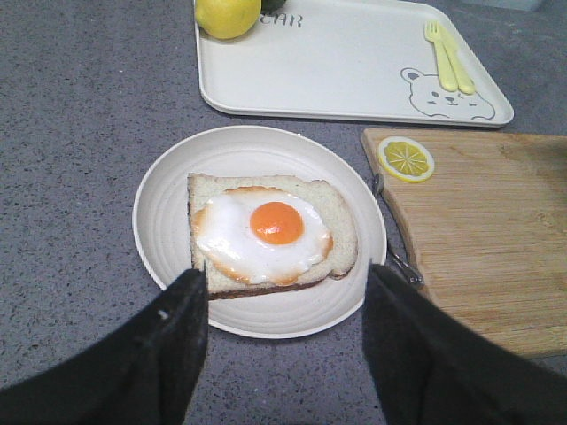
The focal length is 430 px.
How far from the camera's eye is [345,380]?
300mm

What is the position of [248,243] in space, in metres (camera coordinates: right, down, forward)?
(-0.026, 0.037, 0.322)

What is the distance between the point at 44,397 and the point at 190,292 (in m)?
0.038

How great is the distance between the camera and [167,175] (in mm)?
359

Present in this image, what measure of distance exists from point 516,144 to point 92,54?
468 mm

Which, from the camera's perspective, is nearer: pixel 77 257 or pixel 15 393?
pixel 15 393

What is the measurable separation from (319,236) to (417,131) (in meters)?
0.196

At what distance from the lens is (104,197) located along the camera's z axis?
35.0 centimetres

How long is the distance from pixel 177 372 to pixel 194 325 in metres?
0.012

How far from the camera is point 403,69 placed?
0.563 m

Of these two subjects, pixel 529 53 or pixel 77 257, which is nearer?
pixel 77 257

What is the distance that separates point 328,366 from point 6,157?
30.0 cm

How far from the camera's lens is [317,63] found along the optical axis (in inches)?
20.86

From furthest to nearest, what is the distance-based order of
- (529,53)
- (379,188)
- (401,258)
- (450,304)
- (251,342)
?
(529,53) > (379,188) > (401,258) > (450,304) > (251,342)

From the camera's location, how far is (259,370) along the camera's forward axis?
292 mm

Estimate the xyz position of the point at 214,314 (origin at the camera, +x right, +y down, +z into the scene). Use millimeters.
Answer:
(-47, 83, 296)

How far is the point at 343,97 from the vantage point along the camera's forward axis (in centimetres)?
49.8

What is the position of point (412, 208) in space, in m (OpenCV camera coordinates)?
(0.116, 0.014, 0.394)

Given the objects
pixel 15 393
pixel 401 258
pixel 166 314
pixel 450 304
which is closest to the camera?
pixel 15 393

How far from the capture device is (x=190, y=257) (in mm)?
330

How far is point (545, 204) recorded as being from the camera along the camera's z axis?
1.427 feet

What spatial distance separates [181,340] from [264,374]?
220mm
